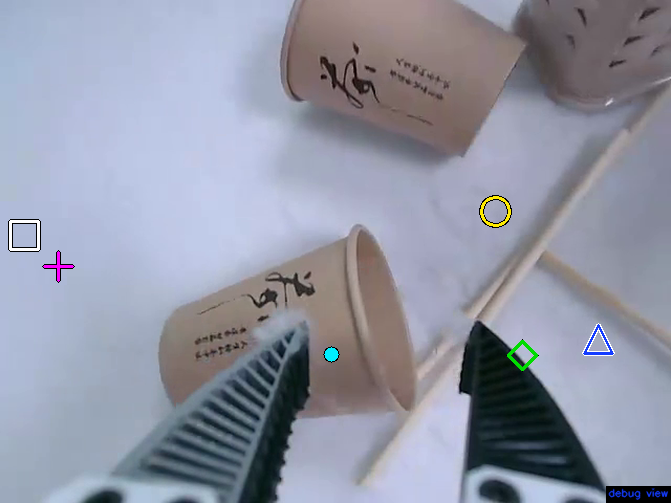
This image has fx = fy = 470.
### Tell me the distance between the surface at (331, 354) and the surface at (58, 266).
Roughly 19.3 cm.

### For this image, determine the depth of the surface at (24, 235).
I'd estimate 27.4 cm.

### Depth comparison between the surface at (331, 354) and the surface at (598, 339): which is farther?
Probably the surface at (598, 339).

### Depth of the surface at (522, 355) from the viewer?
Somewhere near 20.2 cm.

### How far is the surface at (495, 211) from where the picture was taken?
Looks like 21.9 cm.

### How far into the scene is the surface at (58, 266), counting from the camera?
The camera is 26.4 cm from the surface at (58, 266).

